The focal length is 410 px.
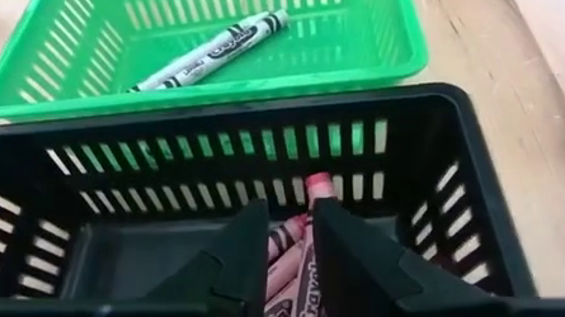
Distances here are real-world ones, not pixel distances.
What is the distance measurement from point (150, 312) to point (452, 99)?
0.328 ft

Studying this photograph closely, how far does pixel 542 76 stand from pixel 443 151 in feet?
0.312

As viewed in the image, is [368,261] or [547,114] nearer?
[368,261]

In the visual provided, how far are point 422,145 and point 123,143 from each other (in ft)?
0.307

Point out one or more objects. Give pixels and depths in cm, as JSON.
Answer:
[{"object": "pinkish crayon", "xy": [295, 258], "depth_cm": 13.6}, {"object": "black basket", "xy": [18, 185], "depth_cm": 13.8}]

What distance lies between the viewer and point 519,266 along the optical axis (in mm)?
90

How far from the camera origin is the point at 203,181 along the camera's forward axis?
0.476 feet

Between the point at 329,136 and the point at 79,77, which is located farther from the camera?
the point at 79,77

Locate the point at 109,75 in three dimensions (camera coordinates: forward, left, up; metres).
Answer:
(0.207, 0.090, 0.043)

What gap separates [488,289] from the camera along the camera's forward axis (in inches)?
3.77

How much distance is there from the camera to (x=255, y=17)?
0.689 ft

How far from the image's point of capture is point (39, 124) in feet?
0.429

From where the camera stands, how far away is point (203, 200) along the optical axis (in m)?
0.154

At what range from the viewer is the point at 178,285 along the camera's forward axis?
61 millimetres

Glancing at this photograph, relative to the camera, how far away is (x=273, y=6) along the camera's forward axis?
0.713 ft

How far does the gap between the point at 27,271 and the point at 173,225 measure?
53 millimetres

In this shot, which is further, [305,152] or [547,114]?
[547,114]

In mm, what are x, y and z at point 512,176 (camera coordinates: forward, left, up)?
(156, -84, -7)
